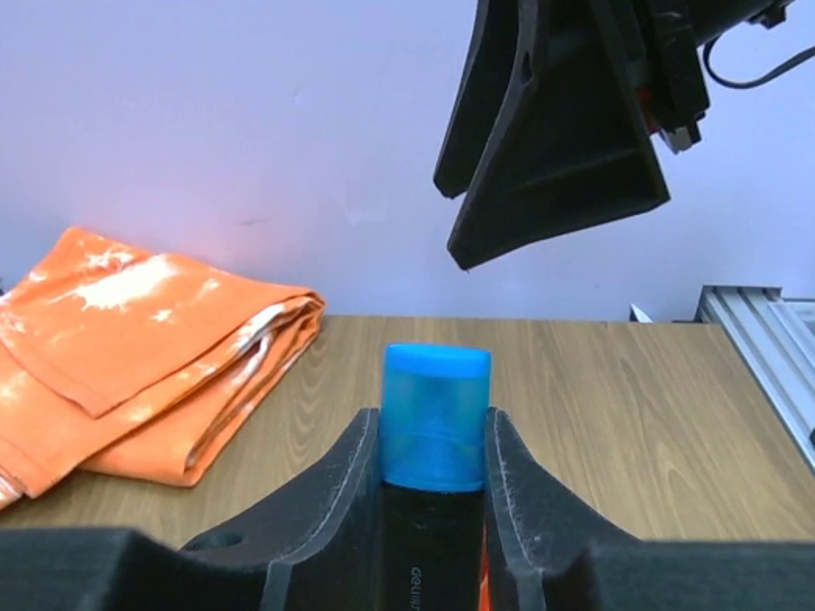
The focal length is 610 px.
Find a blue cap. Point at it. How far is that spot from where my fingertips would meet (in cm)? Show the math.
Where the fingertips would meet: pixel (437, 424), depth ≈ 14.9 cm
Blue cap: pixel (437, 385), depth ≈ 13.5 cm
Ahead = object depth - fingertip depth = 13.5 - 14.9 = -1.4 cm
Right of the fingertips ≈ 0.0 cm
Down from the fingertips ≈ -1.0 cm
Total distance = √(ahead² + right² + down²) = √((-1.4)² + 0.0² + (-1.0)²) = 1.7 cm
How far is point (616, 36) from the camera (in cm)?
17.0
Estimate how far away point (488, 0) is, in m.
0.221
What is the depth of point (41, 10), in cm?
47.7
